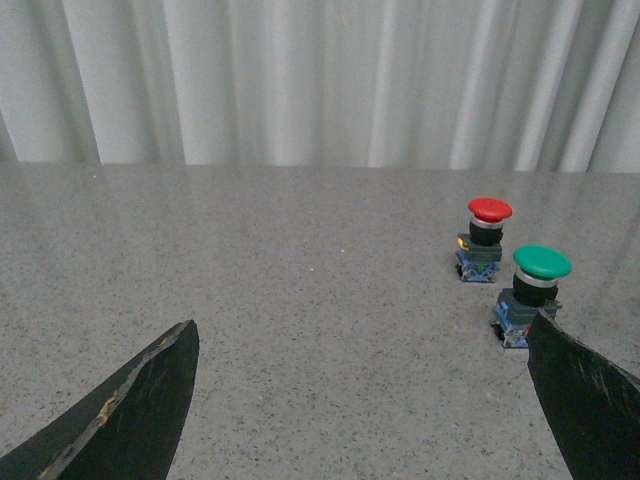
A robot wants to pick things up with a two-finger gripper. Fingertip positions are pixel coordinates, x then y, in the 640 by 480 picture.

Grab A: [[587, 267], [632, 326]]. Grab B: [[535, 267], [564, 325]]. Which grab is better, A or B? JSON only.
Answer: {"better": "B", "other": "misses"}

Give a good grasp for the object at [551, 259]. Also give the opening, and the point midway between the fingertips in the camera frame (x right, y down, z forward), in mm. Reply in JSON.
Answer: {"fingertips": [[490, 279], [577, 305]], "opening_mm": 61, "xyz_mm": [161, 35, 301]}

